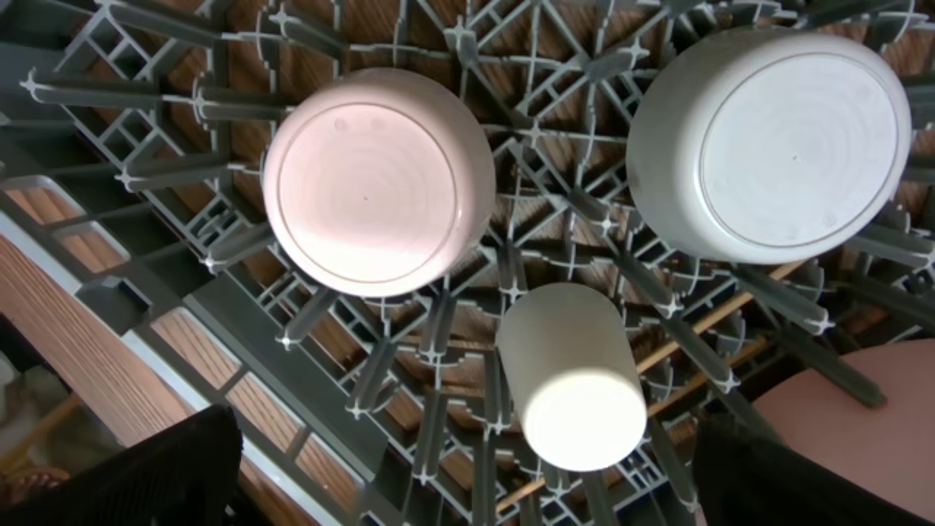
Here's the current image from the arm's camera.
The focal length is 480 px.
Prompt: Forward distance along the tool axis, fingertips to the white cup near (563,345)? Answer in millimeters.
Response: That'd be 115 millimetres.

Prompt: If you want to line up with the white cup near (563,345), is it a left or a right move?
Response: Confirmed: right.

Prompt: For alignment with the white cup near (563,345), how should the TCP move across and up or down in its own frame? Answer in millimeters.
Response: Shift 45 millimetres right and 62 millimetres down.

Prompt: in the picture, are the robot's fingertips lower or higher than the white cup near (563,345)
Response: The robot's fingertips are lower in the picture.

